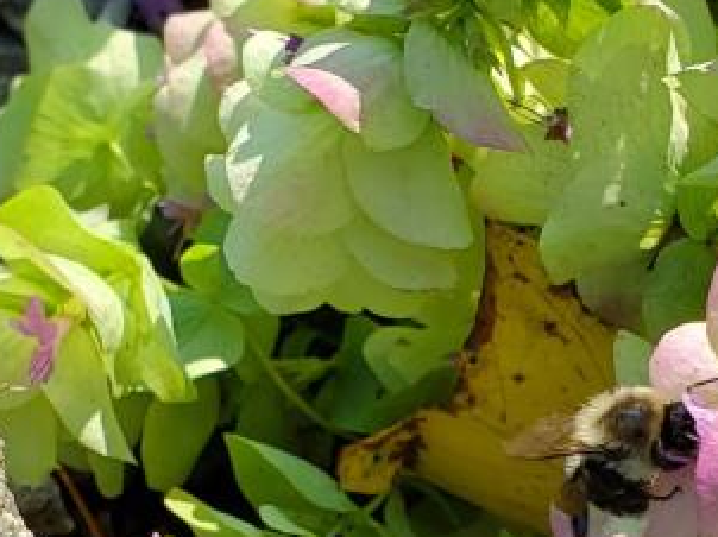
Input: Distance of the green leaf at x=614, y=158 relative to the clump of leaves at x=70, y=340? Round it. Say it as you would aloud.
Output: Six centimetres
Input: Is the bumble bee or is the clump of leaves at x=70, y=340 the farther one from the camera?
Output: The clump of leaves
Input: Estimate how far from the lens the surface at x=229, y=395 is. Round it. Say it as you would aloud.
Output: Thirty-two centimetres
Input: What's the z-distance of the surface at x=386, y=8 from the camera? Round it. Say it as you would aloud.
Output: Twenty-six centimetres
